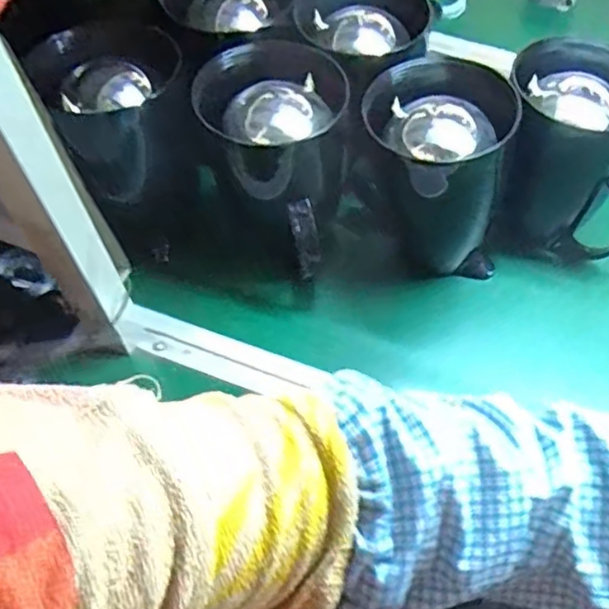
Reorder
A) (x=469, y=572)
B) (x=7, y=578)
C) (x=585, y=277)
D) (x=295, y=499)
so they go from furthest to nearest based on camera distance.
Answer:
1. (x=585, y=277)
2. (x=469, y=572)
3. (x=295, y=499)
4. (x=7, y=578)

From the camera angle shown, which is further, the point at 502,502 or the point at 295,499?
the point at 502,502

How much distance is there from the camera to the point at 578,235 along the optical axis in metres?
0.642

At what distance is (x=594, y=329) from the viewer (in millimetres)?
647

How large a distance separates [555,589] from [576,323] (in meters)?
0.371

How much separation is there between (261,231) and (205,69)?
0.608ft

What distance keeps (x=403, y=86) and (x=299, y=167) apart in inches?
4.94

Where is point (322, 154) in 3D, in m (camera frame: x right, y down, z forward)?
(0.019, -0.143, 0.632)

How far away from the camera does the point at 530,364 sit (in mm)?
671

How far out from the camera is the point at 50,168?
0.500 meters

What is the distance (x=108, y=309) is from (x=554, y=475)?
0.405 m

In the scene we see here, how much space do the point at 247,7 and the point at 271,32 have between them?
3.30 inches

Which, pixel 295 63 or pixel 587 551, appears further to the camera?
pixel 295 63

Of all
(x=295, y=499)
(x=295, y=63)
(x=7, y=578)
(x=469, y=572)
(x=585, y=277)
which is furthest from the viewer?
(x=585, y=277)

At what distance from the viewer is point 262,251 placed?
72.8cm

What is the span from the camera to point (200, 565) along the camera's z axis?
0.249 metres

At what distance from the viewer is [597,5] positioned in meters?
0.951

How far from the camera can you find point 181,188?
670 mm

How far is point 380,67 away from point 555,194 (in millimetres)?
207

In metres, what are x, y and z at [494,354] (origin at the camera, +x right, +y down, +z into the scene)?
(0.204, 0.053, 0.677)

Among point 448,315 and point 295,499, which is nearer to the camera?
point 295,499

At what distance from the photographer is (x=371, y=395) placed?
12.89 inches

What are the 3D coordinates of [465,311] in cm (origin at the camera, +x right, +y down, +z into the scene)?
(17.0, 0.7, 66.8)
